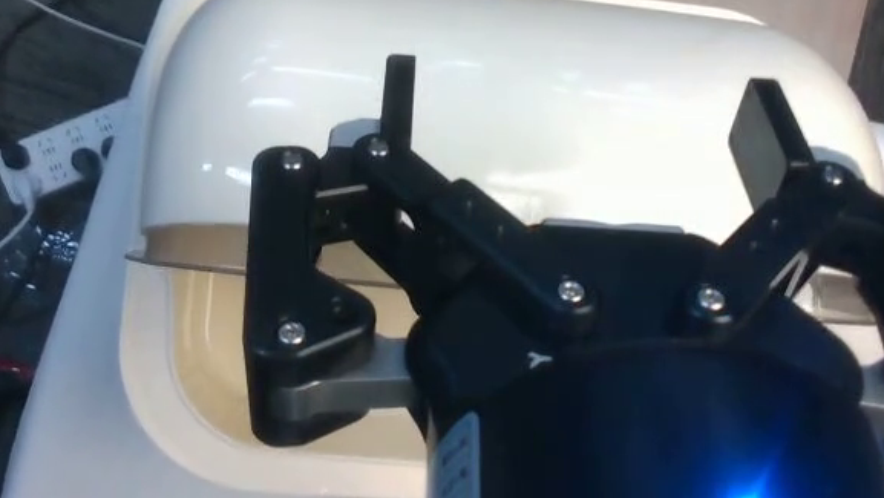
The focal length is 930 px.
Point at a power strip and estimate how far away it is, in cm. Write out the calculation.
Pixel: (48, 172)
Edges: (58, 126), (80, 181)
Size in the image = √((80 − 58)² + (181 − 126)²) = 59 px
Actual size ≈ 8.9 cm
Distance from the camera = focal length × actual size ÷ size in the image = 930 × 8.9 ÷ 59 = 140.3 cm
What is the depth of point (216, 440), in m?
0.446
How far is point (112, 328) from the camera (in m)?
0.582
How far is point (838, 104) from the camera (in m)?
0.394
